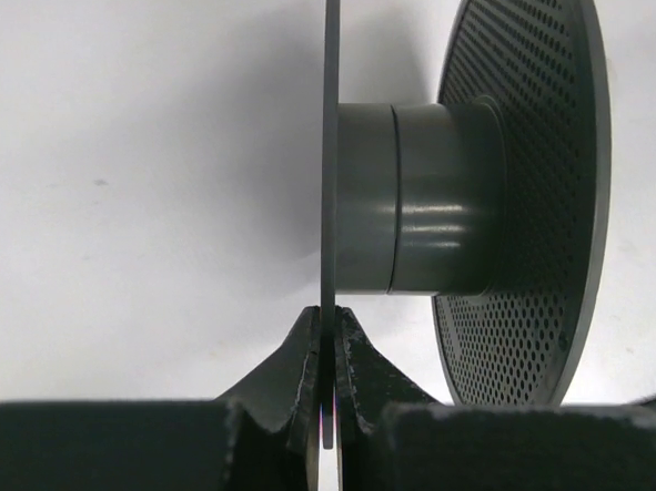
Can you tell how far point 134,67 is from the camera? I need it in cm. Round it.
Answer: Around 30 cm
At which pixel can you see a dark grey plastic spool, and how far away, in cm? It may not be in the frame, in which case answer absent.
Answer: 427,200, 17 cm
